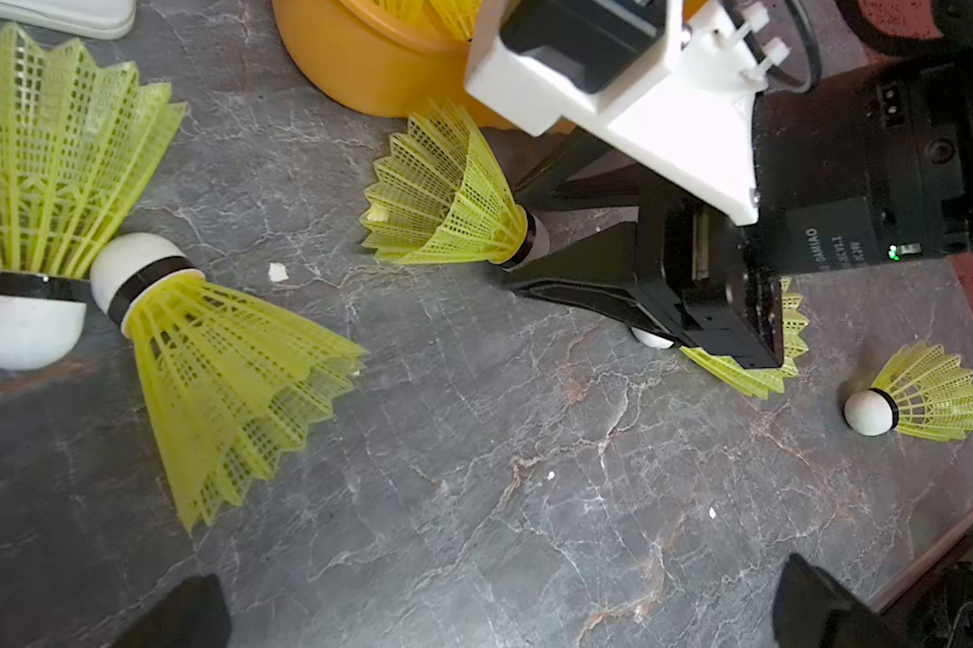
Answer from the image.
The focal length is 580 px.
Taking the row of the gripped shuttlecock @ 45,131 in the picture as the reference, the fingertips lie below it.
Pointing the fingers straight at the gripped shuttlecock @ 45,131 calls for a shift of 11 cm to the left and 5 cm up.
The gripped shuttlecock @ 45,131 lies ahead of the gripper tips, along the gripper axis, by 8 cm.
